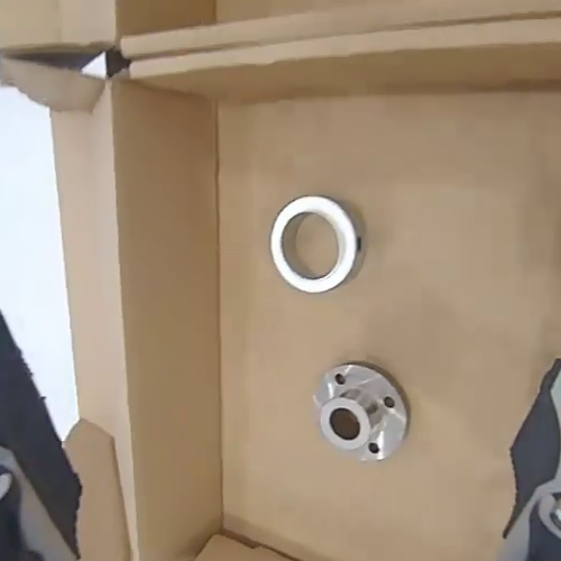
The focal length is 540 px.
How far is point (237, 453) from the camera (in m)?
0.363
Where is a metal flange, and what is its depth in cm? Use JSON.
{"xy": [358, 413], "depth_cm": 27.9}
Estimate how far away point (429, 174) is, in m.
0.248
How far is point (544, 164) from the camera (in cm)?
22.1
